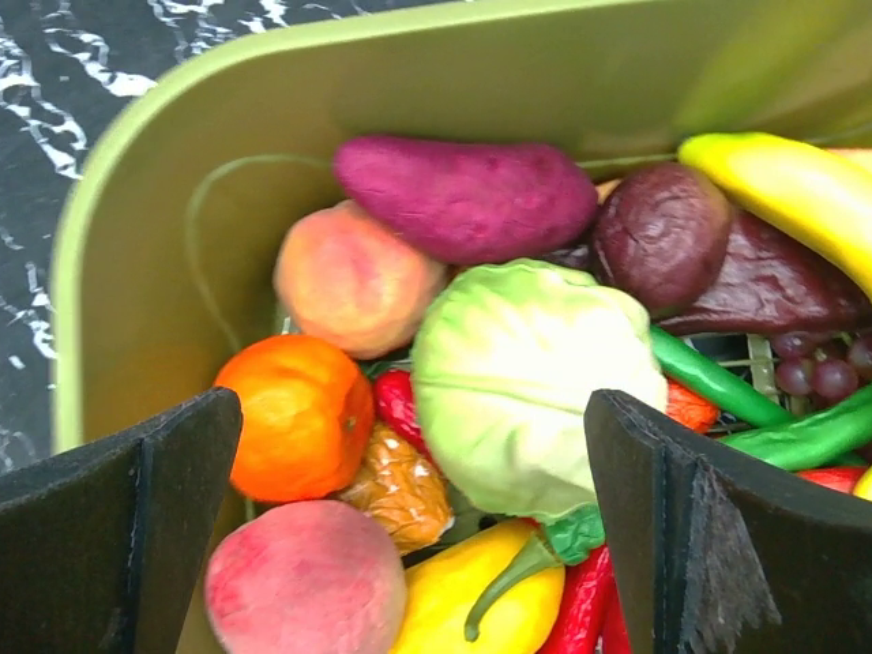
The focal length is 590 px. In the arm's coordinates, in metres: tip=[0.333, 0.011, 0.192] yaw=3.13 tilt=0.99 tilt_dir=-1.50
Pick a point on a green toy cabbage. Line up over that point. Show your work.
Green toy cabbage: pixel (533, 337)
Going straight down, the gripper lands at: (437, 400)
Error right in the image ≈ 0.034 m
Error up in the image ≈ 0.020 m
Image right, in the arm's axes = (cos(yaw), sin(yaw)) = (cos(3.13), sin(3.13)) = (-1.000, 0.012)
Image up, in the arm's axes = (-sin(yaw), cos(yaw)) = (-0.012, -1.000)
Move = error right × image right + error up × image up = 0.034 × (-1.000, 0.012) + 0.020 × (-0.012, -1.000) = (-0.034, -0.020) m
Goal = tip + move = (0.333, 0.011) + (-0.034, -0.020) = (0.299, -0.009) m
Length of the move = √((-0.034)² + (-0.020)²) = 0.039 m
Lined up to begin with (within 0.02 m)? 0.039 ≥ 0.02, so no
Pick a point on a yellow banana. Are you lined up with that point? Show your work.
Yellow banana: pixel (797, 184)
Going straight down, the gripper lands at: (437, 400)
Error right in the image ≈ 0.135 m
Error up in the image ≈ 0.080 m
Image right, in the arm's axes = (cos(yaw), sin(yaw)) = (cos(3.13), sin(3.13)) = (-1.000, 0.012)
Image up, in the arm's axes = (-sin(yaw), cos(yaw)) = (-0.012, -1.000)
Move = error right × image right + error up × image up = 0.135 × (-1.000, 0.012) + 0.080 × (-0.012, -1.000) = (-0.136, -0.078) m
Goal = tip + move = (0.333, 0.011) + (-0.136, -0.078) = (0.197, -0.067) m
Length of the move = √((-0.136)² + (-0.078)²) = 0.157 m
Lined up (within 0.02 m)? 0.157 ≥ 0.02, so no
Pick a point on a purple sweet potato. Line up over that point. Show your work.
Purple sweet potato: pixel (484, 203)
Going straight down, the gripper lands at: (437, 400)
Error right in the image ≈ 0.017 m
Error up in the image ≈ 0.073 m
Image right, in the arm's axes = (cos(yaw), sin(yaw)) = (cos(3.13), sin(3.13)) = (-1.000, 0.012)
Image up, in the arm's axes = (-sin(yaw), cos(yaw)) = (-0.012, -1.000)
Move = error right × image right + error up × image up = 0.017 × (-1.000, 0.012) + 0.073 × (-0.012, -1.000) = (-0.018, -0.073) m
Goal = tip + move = (0.333, 0.011) + (-0.018, -0.073) = (0.315, -0.062) m
Length of the move = √((-0.018)² + (-0.073)²) = 0.075 m
Lined up to begin with (within 0.02 m)? 0.075 ≥ 0.02, so no
